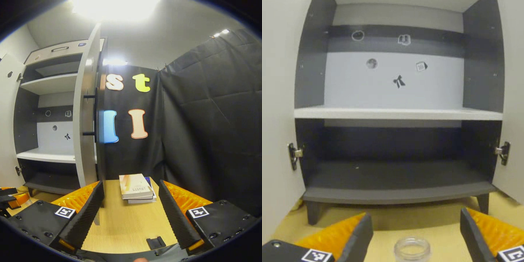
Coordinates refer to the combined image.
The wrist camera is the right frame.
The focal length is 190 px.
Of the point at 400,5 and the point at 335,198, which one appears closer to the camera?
the point at 335,198

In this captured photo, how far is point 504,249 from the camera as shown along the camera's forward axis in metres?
0.071

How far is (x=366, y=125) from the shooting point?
0.605 meters

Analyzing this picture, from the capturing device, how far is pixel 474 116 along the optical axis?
1.179 feet

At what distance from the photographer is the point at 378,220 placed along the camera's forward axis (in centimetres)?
47.5

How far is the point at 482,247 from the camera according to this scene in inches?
3.14

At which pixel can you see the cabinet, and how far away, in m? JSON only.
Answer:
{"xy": [398, 83], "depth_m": 0.627}

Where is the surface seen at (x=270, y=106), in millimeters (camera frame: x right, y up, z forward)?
(-203, 41, 255)

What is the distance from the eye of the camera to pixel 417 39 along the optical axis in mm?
590

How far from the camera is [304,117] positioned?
341 millimetres

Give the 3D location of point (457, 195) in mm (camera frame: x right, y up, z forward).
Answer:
(147, -179, 399)

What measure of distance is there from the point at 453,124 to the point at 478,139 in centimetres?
13.9

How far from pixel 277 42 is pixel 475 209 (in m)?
0.676

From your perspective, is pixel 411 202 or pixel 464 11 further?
pixel 464 11

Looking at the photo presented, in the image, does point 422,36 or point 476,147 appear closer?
point 476,147

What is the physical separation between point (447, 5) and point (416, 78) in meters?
0.350

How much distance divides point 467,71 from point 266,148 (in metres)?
0.644

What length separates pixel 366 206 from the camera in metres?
0.536
